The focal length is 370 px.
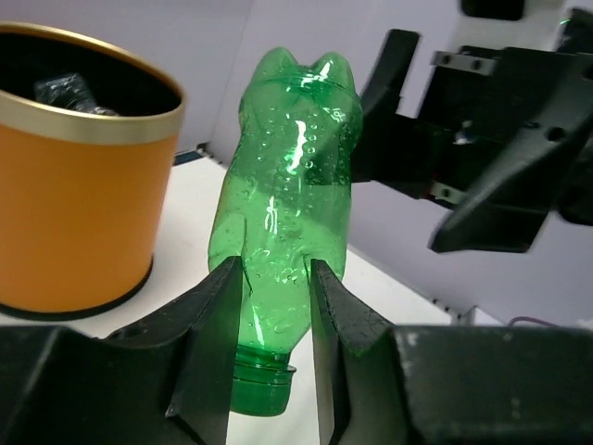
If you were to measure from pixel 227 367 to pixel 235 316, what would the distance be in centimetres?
2.1

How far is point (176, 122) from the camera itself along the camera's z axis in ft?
1.26

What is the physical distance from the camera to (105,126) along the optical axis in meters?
0.31

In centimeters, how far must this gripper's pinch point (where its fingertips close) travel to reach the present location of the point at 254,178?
3.9

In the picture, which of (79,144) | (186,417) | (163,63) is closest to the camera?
(186,417)

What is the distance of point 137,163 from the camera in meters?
0.36

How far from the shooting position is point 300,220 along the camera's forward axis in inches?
6.21

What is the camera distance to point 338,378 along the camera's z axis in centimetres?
6.7

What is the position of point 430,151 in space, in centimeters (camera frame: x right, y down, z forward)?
(9.3, -4.9, 23.9)

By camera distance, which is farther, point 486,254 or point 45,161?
point 486,254

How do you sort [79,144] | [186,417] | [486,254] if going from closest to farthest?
[186,417], [79,144], [486,254]

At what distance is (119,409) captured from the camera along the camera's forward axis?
0.05m

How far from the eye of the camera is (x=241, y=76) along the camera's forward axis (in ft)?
2.78

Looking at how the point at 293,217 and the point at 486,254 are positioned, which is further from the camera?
the point at 486,254

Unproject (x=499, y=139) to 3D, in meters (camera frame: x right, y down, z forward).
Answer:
(0.123, -0.051, 0.211)

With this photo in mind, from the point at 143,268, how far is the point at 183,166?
37.6 centimetres

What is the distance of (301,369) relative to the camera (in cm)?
50.9

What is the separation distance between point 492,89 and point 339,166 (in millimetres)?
118

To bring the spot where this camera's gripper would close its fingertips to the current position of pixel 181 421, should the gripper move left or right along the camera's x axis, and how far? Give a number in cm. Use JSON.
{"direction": "left", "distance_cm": 1.7}

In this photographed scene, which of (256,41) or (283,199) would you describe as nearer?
(283,199)

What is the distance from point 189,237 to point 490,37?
52.9 cm

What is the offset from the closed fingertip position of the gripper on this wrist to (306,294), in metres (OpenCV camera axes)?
(0.012, 0.012, 0.005)

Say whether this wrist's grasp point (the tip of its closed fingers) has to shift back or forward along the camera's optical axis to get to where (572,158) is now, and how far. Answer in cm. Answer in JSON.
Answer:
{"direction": "forward", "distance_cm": 3.1}

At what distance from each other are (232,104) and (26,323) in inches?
25.35

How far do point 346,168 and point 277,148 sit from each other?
0.116 feet

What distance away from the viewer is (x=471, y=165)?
0.23m

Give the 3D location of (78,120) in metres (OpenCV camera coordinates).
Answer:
(-0.176, -0.088, 0.300)
